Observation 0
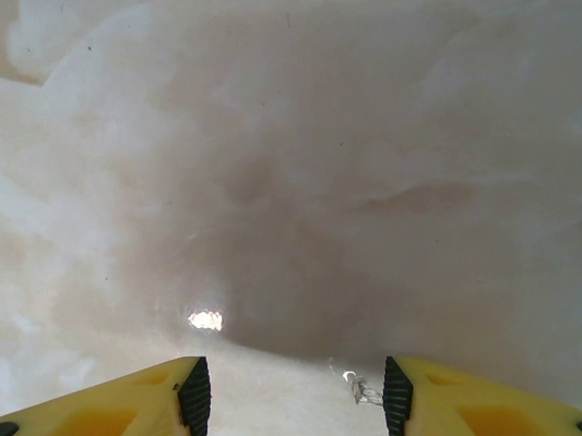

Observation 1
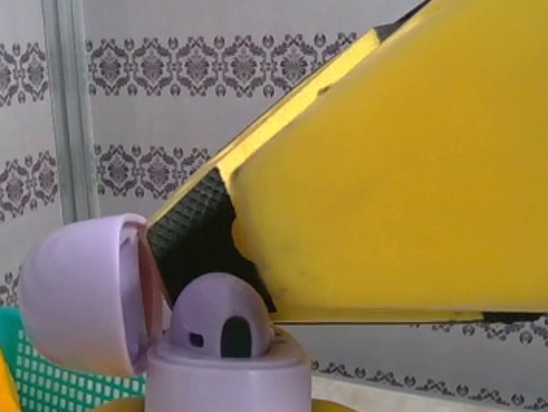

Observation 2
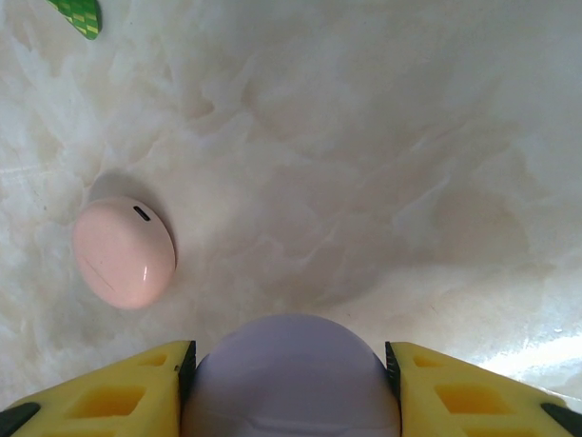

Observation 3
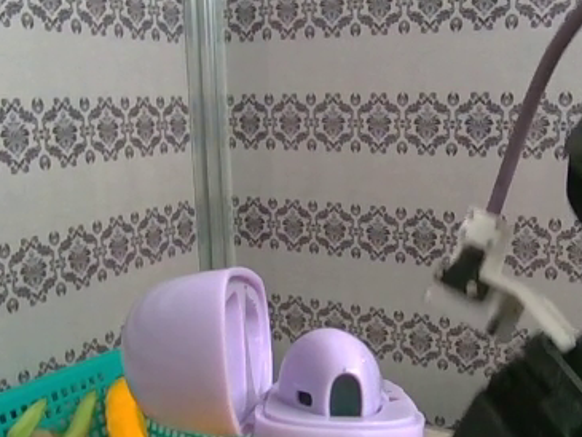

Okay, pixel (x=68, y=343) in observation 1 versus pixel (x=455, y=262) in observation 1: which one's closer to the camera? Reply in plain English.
Out of pixel (x=68, y=343) in observation 1 and pixel (x=455, y=262) in observation 1, closest to the camera is pixel (x=455, y=262) in observation 1.

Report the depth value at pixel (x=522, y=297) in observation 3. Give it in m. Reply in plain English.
In camera coordinates, pixel (x=522, y=297) in observation 3 has a depth of 0.278 m.

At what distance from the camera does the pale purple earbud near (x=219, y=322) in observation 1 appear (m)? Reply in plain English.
The distance from the camera to the pale purple earbud near (x=219, y=322) in observation 1 comes out to 0.071 m.

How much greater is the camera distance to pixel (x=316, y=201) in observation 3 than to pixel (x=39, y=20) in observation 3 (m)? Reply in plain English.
From the camera, pixel (x=316, y=201) in observation 3 is more distant than pixel (x=39, y=20) in observation 3 by 0.169 m.

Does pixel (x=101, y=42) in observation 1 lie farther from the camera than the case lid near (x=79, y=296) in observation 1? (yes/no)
yes

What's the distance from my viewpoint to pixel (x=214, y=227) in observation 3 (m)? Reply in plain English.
Measured from the camera, pixel (x=214, y=227) in observation 3 is 0.873 m away.

